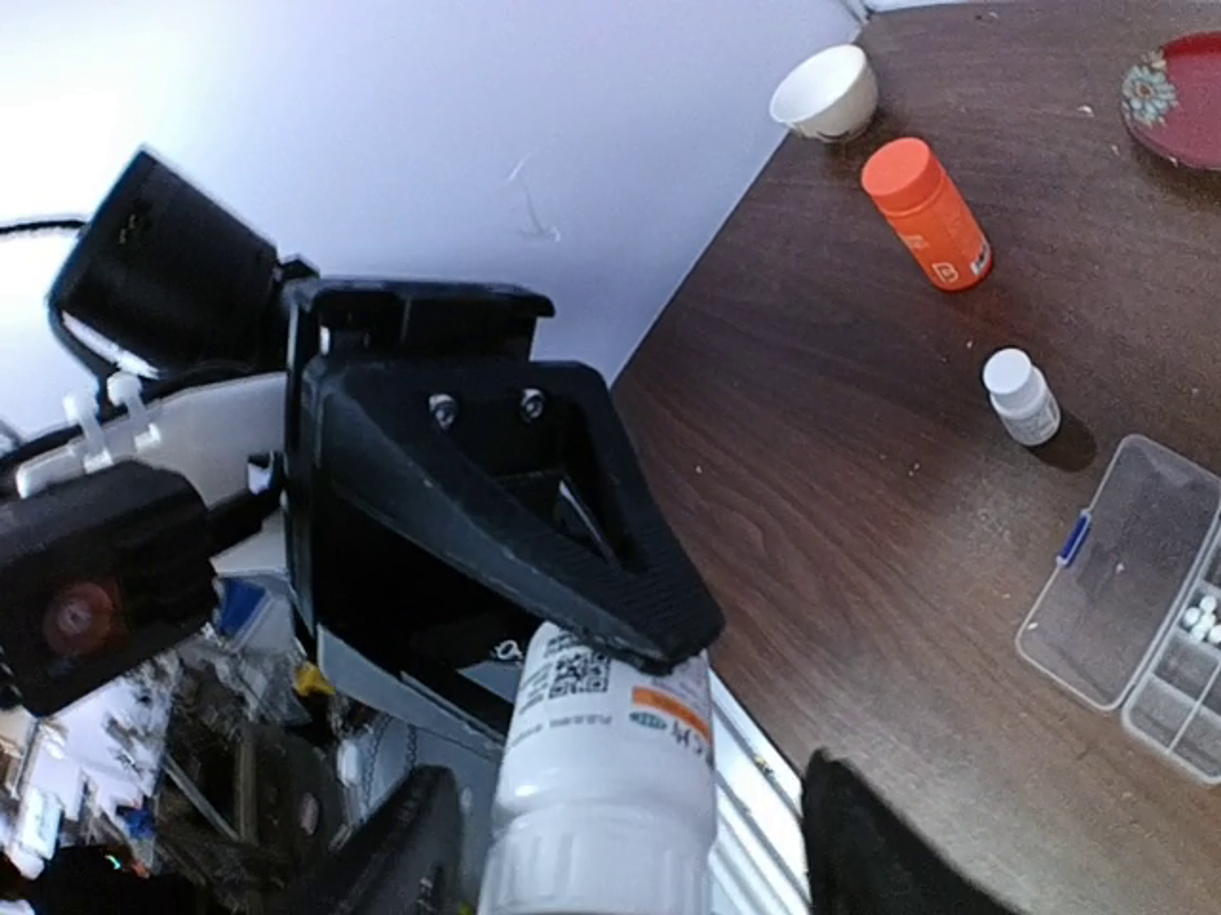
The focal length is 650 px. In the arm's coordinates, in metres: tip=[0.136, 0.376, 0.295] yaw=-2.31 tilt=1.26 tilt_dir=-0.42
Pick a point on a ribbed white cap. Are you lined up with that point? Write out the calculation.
Ribbed white cap: pixel (561, 862)
Spot straight below the gripper: (630, 799)
Gap right in the picture ≈ 0.014 m (as if seen from straight overhead; perspective puts the point's pixel left of the landing spot)
Gap up in the picture ≈ -0.013 m
Picture right, in the arm's axes = (cos(yaw), sin(yaw)) = (cos(-2.31), sin(-2.31)) = (-0.674, -0.739)
Picture up, in the arm's axes = (-sin(yaw), cos(yaw)) = (0.739, -0.674)
Move = gap right × picture right + gap up × picture up = 0.014 × (-0.674, -0.739) + (-0.013) × (0.739, -0.674) = (-0.019, -0.002) m
Target = tip + move = (0.136, 0.376) + (-0.019, -0.002) = (0.117, 0.374) m
Length of the move = √((-0.019)² + (-0.002)²) = 0.019 m
Lined up (within 0.02 m)? 0.019 < 0.02, so yes
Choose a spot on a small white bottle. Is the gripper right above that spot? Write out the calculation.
Small white bottle: pixel (1023, 401)
Spot straight below the gripper: (630, 799)
Gap right in the picture ≈ 0.076 m
Gap up in the picture ≈ 0.196 m
Picture right, in the arm's axes = (cos(yaw), sin(yaw)) = (cos(-2.31), sin(-2.31)) = (-0.674, -0.739)
Picture up, in the arm's axes = (-sin(yaw), cos(yaw)) = (0.739, -0.674)
Move = gap right × picture right + gap up × picture up = 0.076 × (-0.674, -0.739) + 0.196 × (0.739, -0.674) = (0.094, -0.188) m
Target = tip + move = (0.136, 0.376) + (0.094, -0.188) = (0.230, 0.188) m
Length of the move = √(0.094² + (-0.188)²) = 0.210 m
Lined up (within 0.02 m)? 0.210 ≥ 0.02, so no
